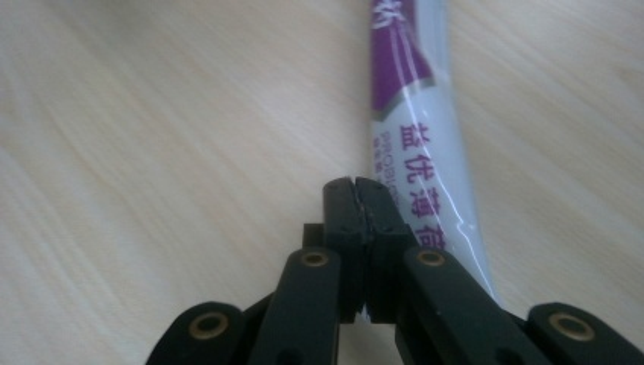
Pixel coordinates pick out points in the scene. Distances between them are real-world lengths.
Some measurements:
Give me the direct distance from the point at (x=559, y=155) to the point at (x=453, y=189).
2.7 inches
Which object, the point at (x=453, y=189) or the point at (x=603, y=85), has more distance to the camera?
the point at (x=603, y=85)
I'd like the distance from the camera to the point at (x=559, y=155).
5.0 inches
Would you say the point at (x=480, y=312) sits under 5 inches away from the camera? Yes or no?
yes
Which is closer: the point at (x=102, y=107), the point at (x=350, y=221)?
the point at (x=350, y=221)
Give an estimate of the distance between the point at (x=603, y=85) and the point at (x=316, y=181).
4.9 inches
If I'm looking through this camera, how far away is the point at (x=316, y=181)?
5.1 inches
